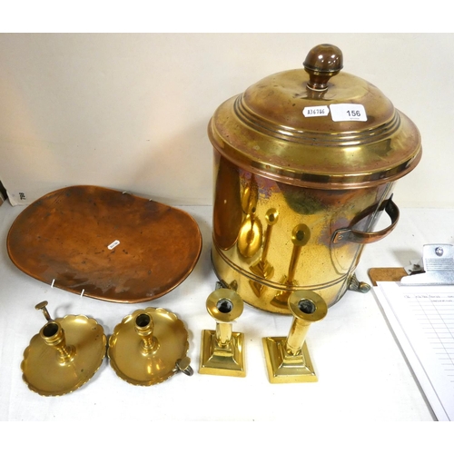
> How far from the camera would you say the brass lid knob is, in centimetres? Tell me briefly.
55.2 centimeters from the camera.
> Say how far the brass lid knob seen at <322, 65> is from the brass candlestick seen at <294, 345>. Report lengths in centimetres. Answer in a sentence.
They're about 39.8 centimeters apart.
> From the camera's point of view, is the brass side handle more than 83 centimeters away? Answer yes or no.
no
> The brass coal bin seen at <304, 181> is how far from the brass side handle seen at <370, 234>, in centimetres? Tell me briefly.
Best guess: 13.9 centimeters.
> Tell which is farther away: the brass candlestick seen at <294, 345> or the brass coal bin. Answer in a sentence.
The brass candlestick is more distant.
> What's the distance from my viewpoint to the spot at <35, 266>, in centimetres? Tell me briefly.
Approximately 76.9 centimeters.
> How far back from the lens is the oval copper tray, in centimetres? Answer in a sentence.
That's 84.6 centimeters.
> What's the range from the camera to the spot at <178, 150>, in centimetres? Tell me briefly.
Around 88.6 centimeters.
